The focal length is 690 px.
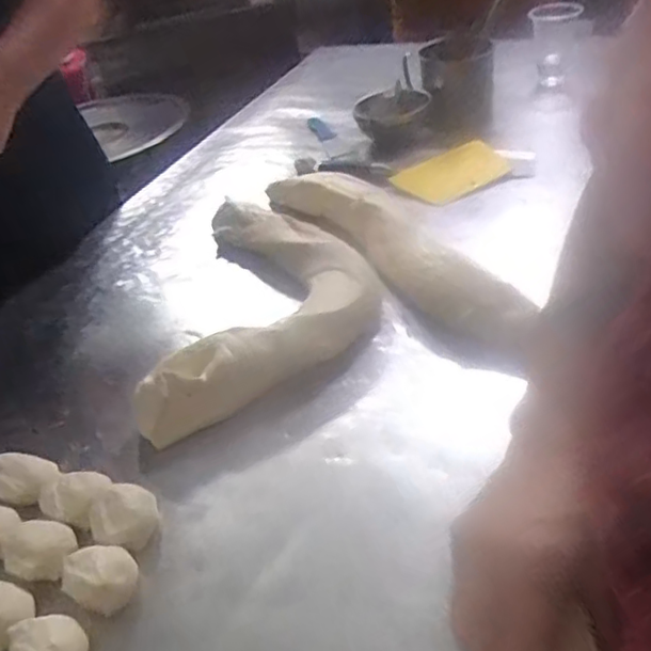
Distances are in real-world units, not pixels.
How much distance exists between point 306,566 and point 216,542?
0.081m

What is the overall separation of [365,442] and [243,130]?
80.8 centimetres

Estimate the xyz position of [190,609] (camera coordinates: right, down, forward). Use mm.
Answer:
(-99, 208, 502)

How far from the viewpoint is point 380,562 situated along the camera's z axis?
0.510 meters

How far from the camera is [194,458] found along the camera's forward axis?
2.041ft

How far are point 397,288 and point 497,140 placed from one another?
1.573 ft

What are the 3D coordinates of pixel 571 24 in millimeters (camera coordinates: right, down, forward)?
(429, -526, 1196)

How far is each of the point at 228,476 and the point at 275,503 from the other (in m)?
0.056

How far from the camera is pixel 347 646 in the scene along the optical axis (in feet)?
1.529

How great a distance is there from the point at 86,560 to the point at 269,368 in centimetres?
23.8

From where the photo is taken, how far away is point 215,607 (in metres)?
0.502

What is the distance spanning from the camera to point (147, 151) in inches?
77.92

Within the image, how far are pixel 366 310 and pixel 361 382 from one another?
81 millimetres

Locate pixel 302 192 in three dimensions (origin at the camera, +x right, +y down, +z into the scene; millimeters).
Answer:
(-31, -181, 932)

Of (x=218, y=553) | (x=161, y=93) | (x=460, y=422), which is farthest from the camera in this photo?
(x=161, y=93)

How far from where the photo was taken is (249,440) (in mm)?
637

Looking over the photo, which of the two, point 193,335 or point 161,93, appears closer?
point 193,335

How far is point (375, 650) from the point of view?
461 millimetres

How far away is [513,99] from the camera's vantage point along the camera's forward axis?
1.163 meters

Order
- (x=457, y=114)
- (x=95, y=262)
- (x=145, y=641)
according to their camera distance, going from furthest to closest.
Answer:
1. (x=457, y=114)
2. (x=95, y=262)
3. (x=145, y=641)

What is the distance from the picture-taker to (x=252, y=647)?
474 mm

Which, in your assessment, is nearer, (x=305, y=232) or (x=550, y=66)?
(x=305, y=232)

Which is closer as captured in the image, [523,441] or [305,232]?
[523,441]
